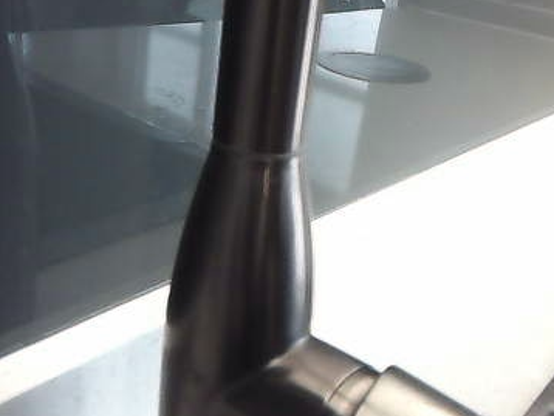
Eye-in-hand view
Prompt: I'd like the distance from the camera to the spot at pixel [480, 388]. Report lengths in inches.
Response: 13.1 inches

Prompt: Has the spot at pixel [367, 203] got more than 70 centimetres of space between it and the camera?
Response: No

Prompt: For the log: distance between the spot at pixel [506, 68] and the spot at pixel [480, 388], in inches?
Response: 10.9 inches

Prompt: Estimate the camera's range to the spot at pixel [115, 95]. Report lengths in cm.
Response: 24.5 centimetres

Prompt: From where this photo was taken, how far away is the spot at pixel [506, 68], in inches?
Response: 20.3 inches

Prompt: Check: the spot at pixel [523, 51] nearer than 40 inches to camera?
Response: Yes

